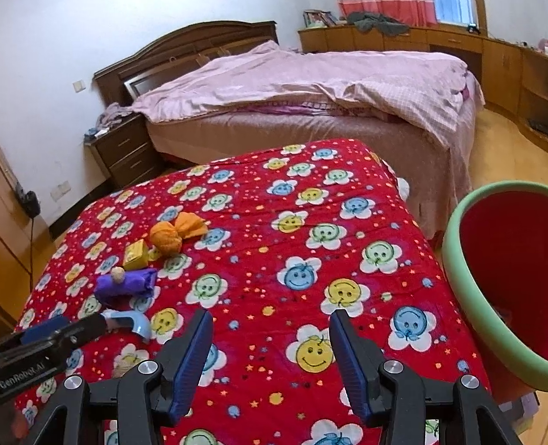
Okay, how far behind the pink quilt near x=301, y=92 does the dark nightstand near x=123, y=152 sit? I need it in m. Tell me briefly.
Close to 0.7m.
Is the spot at pixel x=368, y=290 more in the foreground than the spot at pixel x=482, y=103? Yes or no?
Yes.
If you measured from the camera, would the spot at pixel x=197, y=56 or the spot at pixel x=87, y=354 be closer? Tell me briefly.
That would be the spot at pixel x=87, y=354.
Distance from the pink quilt near x=301, y=92 to the dark nightstand near x=123, y=152? I need it in m. Tell me briefly.
About 1.4m apart.
Judge whether the spot at pixel x=267, y=247 lies more than 0.12m away from the camera. Yes or no?
Yes.
Checking: how far is the spot at pixel x=263, y=59 from my camera right now? I need it in m. Tell me briefly.
It's roughly 2.1m from the lens.
Can you tell how far the spot at pixel x=380, y=30 is from the camera? I need it in m. Tell me briefly.
Roughly 2.3m.
How far is the spot at pixel x=380, y=30 from the spot at pixel x=197, y=56? I need it in m. Tell me briefly.
That's roughly 2.0m.
